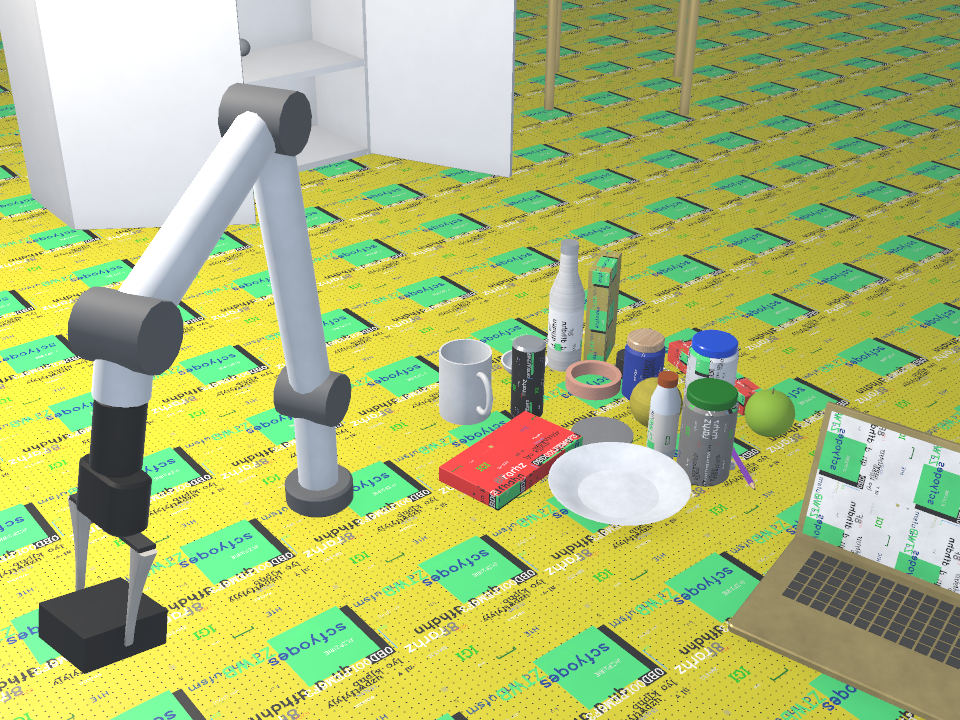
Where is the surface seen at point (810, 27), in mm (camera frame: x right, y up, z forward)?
(1180, 1187, 4173)

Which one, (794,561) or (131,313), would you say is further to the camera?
(794,561)

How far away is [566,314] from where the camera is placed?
1.98m

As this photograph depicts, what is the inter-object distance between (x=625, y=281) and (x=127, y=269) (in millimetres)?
1007

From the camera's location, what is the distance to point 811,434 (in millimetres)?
1866

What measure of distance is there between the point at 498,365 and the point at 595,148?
116.4 centimetres

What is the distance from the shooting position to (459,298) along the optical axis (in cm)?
227.2

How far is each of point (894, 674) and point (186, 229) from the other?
0.96 meters

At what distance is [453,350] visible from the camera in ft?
6.23

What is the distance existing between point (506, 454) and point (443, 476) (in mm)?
102

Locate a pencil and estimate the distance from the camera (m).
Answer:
(743, 469), 1.763 m

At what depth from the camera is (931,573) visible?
4.989 feet

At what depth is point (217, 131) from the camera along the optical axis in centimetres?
246.0

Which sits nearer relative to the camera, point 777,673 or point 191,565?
point 777,673

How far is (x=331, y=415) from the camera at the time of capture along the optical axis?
5.218 feet

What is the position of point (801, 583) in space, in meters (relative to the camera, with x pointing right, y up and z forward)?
(0.422, -0.293, 1.533)

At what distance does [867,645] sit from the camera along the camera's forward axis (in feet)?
4.71
